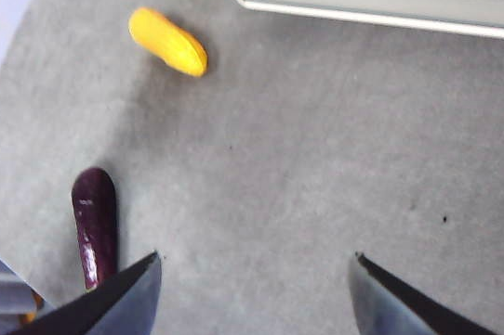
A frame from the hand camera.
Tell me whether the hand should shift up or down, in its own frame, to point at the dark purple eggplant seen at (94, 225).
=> The gripper should go down.
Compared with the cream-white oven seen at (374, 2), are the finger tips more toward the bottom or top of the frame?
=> The finger tips are nearer the bottom of the frame than the cream-white oven seen at (374, 2).
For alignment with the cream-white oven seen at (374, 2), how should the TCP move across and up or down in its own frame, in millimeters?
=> It's 89 millimeters right and 84 millimeters up.
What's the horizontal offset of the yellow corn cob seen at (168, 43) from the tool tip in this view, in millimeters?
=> Roughly 100 millimeters left.
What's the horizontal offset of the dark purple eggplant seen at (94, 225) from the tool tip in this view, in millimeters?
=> Roughly 180 millimeters left.
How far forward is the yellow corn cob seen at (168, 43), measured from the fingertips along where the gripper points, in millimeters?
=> It's 368 millimeters.
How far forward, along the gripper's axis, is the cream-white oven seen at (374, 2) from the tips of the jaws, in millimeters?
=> Approx. 241 millimeters.
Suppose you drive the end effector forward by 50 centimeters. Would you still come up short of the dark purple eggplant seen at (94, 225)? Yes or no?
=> no
